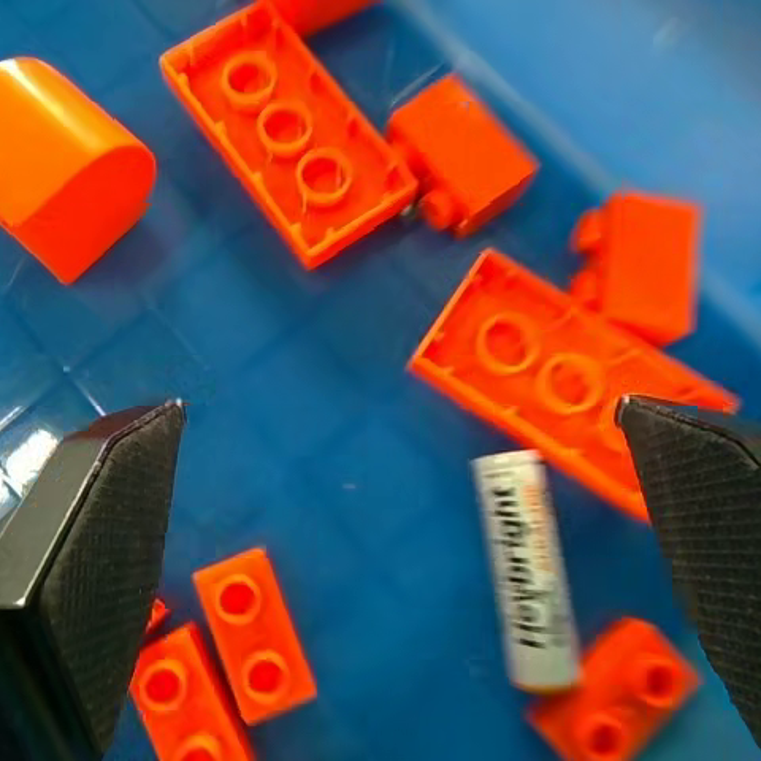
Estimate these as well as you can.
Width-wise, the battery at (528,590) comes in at 0.013 metres.
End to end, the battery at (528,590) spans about 0.046 metres.
